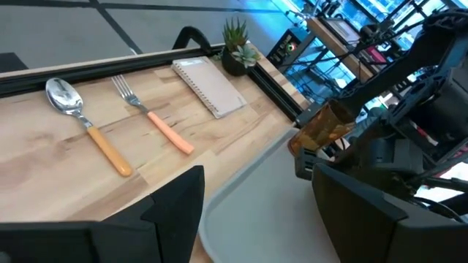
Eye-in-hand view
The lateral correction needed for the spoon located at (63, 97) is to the left.
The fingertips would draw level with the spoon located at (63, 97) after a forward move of 268 millimeters.
